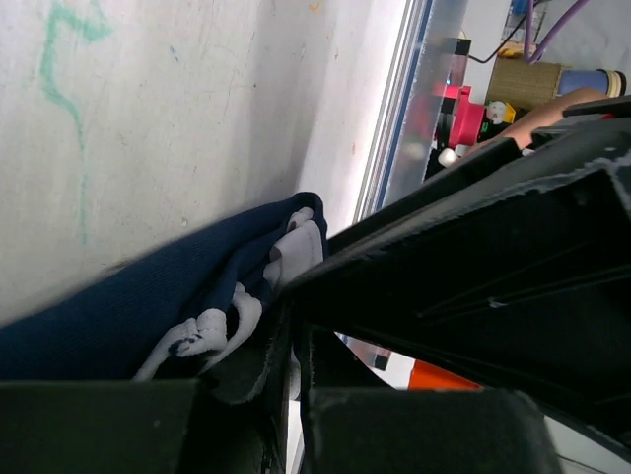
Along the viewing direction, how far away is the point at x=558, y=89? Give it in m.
2.061 m

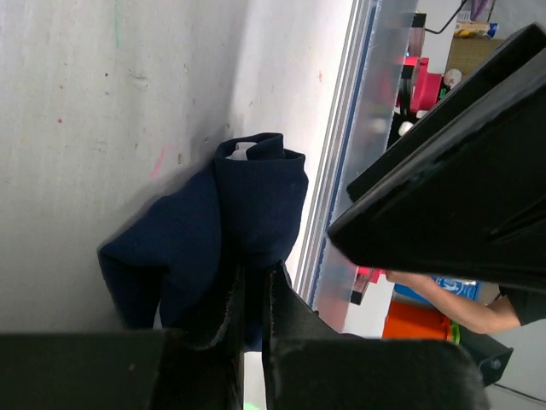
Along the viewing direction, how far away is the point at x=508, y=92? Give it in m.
0.063 m

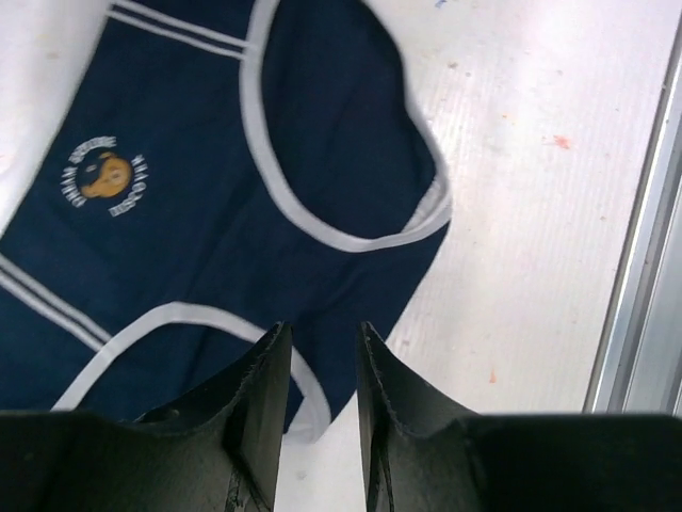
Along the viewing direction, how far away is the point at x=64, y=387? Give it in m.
0.211 m

